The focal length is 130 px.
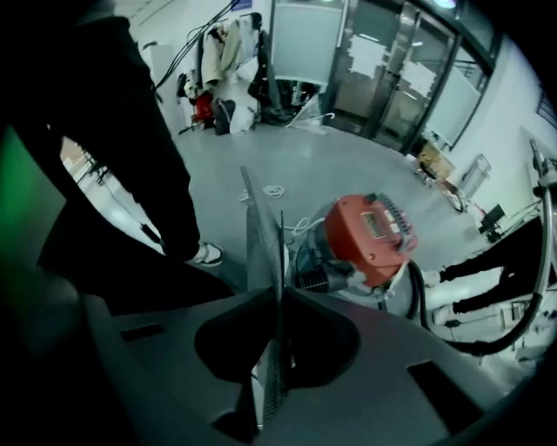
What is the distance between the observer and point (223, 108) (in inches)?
46.93

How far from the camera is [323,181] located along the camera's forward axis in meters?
0.991

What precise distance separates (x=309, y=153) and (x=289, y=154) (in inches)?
8.42

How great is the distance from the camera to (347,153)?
1.331 m

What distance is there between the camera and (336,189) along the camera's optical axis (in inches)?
37.64

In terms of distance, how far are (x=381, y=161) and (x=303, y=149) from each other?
1084 millimetres

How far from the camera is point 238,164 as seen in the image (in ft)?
3.449

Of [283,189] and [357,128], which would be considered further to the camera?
[357,128]

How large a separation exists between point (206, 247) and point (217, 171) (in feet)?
2.337

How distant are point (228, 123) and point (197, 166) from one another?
0.801 meters

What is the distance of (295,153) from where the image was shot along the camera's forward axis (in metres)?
1.201

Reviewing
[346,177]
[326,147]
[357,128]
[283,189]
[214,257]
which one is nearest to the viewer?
[214,257]

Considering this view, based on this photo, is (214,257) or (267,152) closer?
(214,257)

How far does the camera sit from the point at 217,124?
131.4cm

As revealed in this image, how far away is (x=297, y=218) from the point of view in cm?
78.3

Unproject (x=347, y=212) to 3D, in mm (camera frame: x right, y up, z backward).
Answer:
(140, 24, -256)

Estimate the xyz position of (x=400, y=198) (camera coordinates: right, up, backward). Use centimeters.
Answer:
(117.2, 24.8, -100.8)

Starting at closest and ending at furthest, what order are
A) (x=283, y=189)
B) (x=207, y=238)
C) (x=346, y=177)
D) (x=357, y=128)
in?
(x=207, y=238), (x=283, y=189), (x=346, y=177), (x=357, y=128)

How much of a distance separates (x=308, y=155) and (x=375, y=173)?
0.746 metres

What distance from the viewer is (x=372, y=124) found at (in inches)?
62.39

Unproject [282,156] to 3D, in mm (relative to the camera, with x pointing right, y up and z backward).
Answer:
(18, 631, -1156)

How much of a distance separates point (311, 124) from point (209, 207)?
1.745 m

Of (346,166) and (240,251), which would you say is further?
(346,166)
